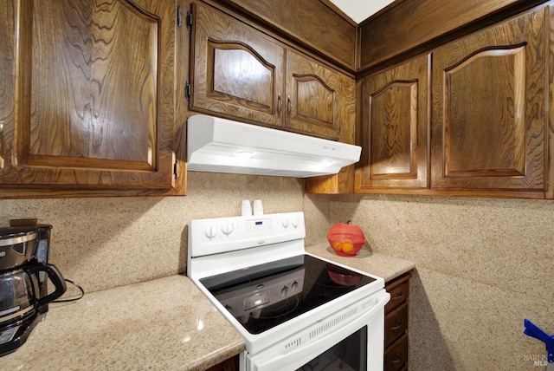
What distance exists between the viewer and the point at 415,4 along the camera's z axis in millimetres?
1243

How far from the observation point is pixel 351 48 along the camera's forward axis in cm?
146

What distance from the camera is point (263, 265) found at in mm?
1321

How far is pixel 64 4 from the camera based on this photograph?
0.67 meters

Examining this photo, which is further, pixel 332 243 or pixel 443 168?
pixel 332 243

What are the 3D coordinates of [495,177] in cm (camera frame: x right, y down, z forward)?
(93, -3, 100)

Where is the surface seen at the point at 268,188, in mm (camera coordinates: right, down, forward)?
(-52, 19, 1487)

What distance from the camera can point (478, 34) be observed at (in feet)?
3.50

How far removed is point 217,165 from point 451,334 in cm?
149

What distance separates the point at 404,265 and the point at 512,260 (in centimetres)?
45

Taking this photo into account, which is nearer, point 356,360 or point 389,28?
point 356,360

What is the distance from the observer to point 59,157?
2.15 feet

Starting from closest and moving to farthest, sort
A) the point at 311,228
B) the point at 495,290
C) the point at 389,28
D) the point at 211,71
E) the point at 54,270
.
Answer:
the point at 54,270
the point at 211,71
the point at 495,290
the point at 389,28
the point at 311,228

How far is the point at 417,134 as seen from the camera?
1.26m

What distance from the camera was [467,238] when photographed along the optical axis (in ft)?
3.90

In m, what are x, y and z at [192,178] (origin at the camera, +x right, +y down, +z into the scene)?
(-0.43, -0.04, 1.21)

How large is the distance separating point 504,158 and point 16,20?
5.54 ft

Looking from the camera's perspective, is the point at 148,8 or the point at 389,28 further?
the point at 389,28

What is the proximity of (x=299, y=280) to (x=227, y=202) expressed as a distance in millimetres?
560

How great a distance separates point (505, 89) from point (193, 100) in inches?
50.5

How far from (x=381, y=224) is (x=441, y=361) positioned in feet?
2.55

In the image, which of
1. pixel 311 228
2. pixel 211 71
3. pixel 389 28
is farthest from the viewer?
pixel 311 228

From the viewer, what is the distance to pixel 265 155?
107 cm
